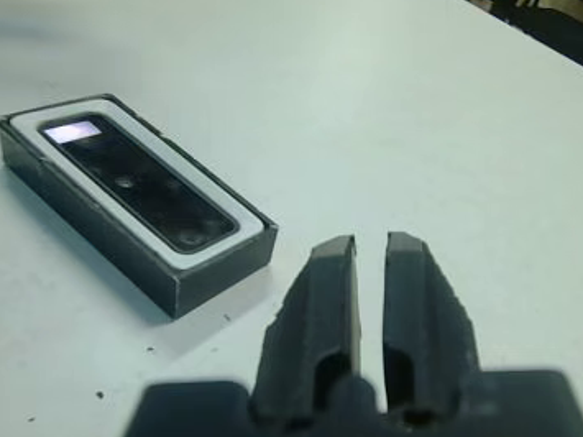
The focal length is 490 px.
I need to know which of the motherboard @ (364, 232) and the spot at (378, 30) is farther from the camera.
Not visible.

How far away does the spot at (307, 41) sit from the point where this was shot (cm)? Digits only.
40.2

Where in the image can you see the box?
(215, 276)

